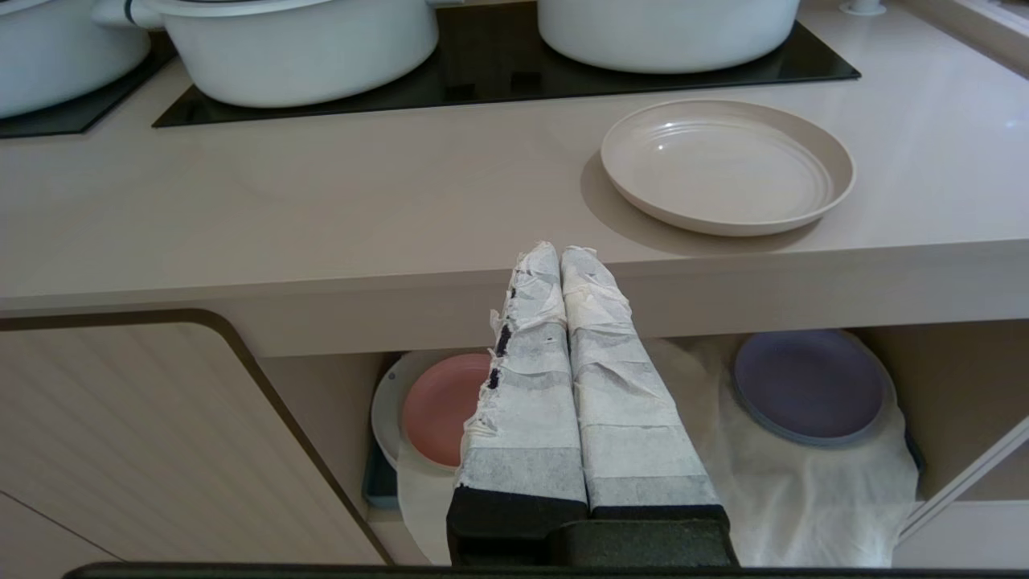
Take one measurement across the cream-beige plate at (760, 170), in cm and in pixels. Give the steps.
Physical size ~ 19.7 cm
Edge pixels: (602, 157), (854, 178)
Apparent size = sqrt((854 - 602)**2 + (178 - 157)**2) = 253 px
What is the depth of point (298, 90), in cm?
57.8
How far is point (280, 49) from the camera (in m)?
0.546
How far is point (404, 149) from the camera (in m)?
0.525
